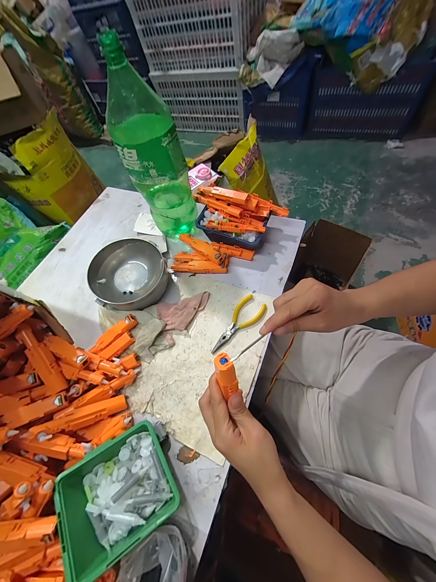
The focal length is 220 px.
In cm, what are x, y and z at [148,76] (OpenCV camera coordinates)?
(-48.2, -148.7, 153.0)

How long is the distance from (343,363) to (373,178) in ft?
4.622

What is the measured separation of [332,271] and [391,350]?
79.7 cm

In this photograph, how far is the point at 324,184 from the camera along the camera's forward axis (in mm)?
1402

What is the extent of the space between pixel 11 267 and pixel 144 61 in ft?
5.588

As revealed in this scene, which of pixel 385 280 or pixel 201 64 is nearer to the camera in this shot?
pixel 385 280

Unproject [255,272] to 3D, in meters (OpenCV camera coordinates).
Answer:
(0.077, -0.039, 0.456)

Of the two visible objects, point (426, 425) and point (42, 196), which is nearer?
point (426, 425)

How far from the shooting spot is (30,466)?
280 millimetres

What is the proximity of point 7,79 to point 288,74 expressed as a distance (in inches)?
51.26

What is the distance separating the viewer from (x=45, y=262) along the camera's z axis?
1.813ft

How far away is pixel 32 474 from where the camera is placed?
275 millimetres

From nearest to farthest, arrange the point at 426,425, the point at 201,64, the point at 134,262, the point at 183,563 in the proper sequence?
1. the point at 426,425
2. the point at 183,563
3. the point at 134,262
4. the point at 201,64

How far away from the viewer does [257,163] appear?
605 millimetres

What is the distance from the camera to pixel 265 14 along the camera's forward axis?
1.088 m

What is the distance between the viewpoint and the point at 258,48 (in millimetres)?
1186

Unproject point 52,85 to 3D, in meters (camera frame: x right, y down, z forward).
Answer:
(-1.159, -1.439, 1.545)

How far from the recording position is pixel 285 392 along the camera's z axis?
1.552 ft

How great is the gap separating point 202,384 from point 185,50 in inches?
74.10

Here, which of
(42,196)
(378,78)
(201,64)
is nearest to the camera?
(42,196)

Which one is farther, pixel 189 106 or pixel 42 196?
pixel 189 106

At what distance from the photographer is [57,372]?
343mm

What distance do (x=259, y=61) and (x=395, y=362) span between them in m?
1.660
